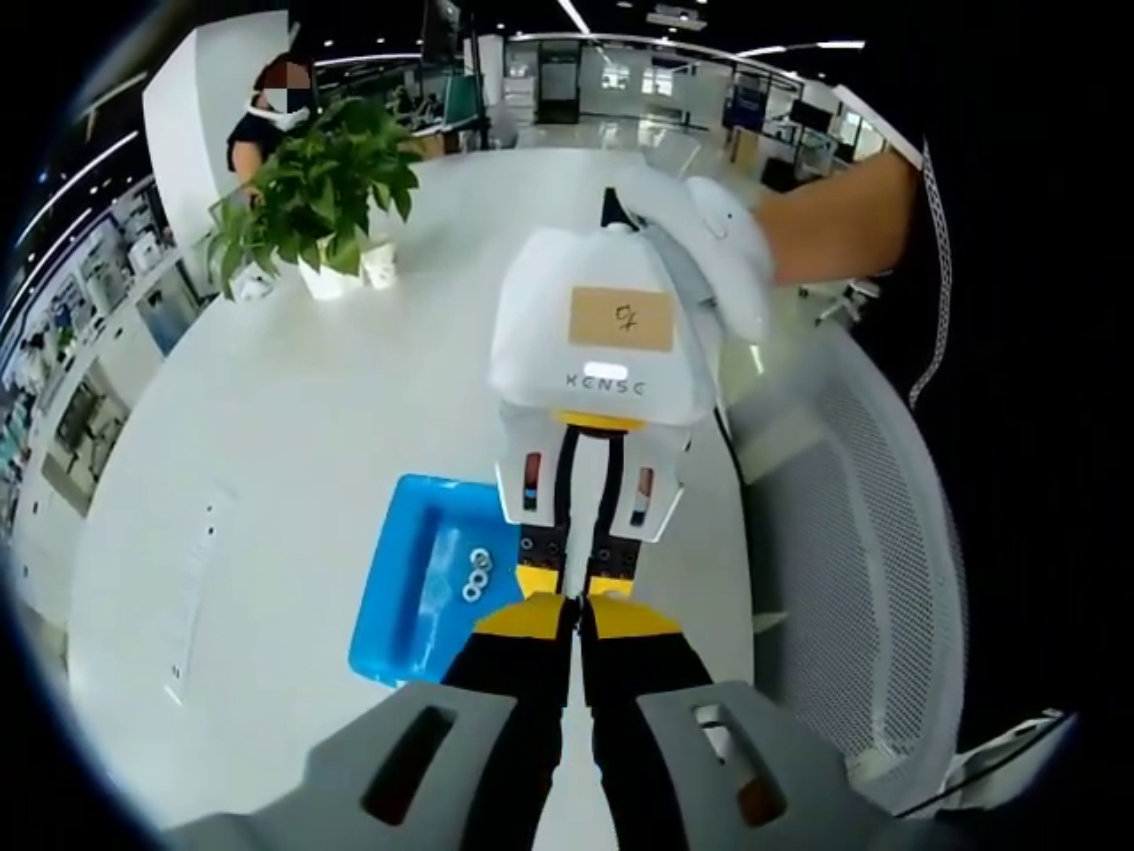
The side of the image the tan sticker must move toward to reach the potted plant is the left.
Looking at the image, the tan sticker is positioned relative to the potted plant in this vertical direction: down.
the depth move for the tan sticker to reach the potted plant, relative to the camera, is farther
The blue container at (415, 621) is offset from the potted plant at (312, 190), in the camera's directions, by 22.0 cm to the right, 47.4 cm down and 7.5 cm back.
